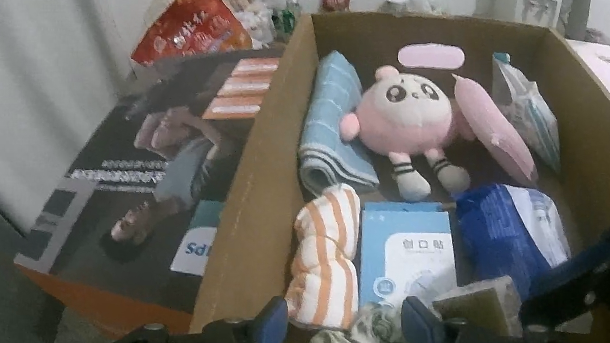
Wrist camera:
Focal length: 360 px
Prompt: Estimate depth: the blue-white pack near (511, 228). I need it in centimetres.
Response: Around 24 cm.

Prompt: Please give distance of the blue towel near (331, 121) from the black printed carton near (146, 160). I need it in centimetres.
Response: Around 32 cm.

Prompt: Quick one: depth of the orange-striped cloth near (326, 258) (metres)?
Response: Around 0.25 m.

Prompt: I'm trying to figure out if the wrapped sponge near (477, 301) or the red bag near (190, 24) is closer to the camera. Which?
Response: The wrapped sponge.

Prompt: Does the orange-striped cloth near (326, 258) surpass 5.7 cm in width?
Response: Nope.

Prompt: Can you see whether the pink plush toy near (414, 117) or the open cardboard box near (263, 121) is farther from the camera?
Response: The pink plush toy.

